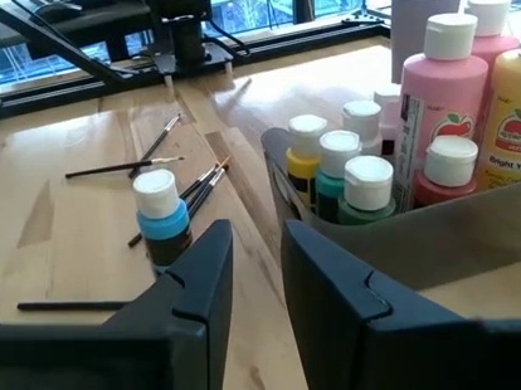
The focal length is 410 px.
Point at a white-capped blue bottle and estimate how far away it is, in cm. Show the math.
Position in the image: (162, 218)
Opposite edges: (140, 227), (186, 210)
Apparent size = sqrt((186 - 140)^2 + (227 - 210)^2) = 49 px
True size ≈ 3.2 cm
Distance from the camera = focal length * true size / apparent size = 410 * 3.2 / 49 = 26.8 cm
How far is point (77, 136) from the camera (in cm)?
56.8
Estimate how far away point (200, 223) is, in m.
0.375
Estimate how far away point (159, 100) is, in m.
0.645
